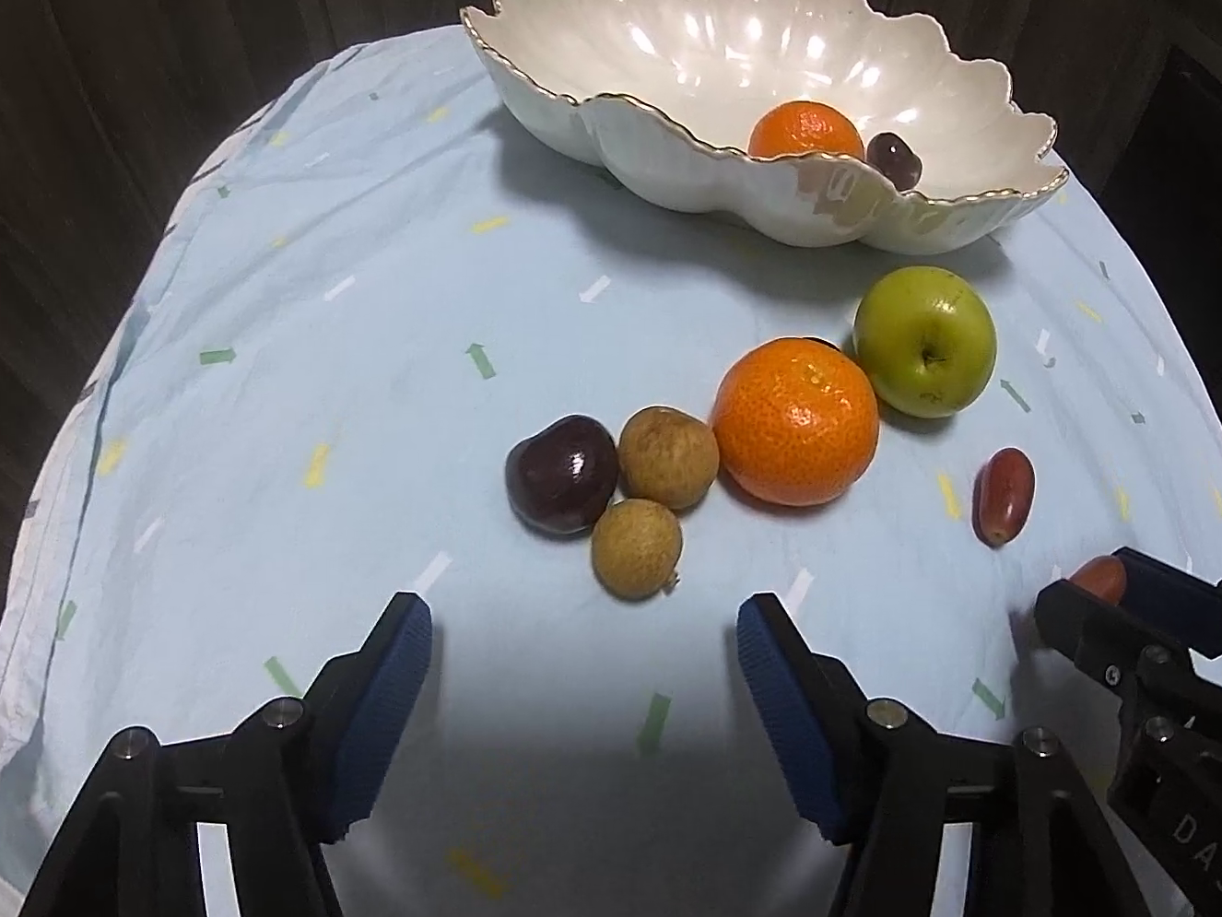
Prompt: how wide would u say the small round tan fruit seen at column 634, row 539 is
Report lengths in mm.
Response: The small round tan fruit seen at column 634, row 539 is roughly 21 millimeters across.

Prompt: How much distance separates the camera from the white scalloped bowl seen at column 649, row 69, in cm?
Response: From where the picture was taken, the white scalloped bowl seen at column 649, row 69 is about 27.1 centimeters away.

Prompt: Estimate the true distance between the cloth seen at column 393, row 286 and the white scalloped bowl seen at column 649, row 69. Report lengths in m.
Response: The Euclidean distance from the cloth seen at column 393, row 286 to the white scalloped bowl seen at column 649, row 69 measures 0.210 meters.

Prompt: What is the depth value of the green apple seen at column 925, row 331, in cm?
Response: The camera is separated from the green apple seen at column 925, row 331 by 13.9 centimeters.

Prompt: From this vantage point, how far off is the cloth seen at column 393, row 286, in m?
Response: From where the picture was taken, the cloth seen at column 393, row 286 is about 0.192 meters away.

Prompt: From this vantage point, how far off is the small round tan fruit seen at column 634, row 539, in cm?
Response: The small round tan fruit seen at column 634, row 539 sits 12.8 centimeters from the camera.

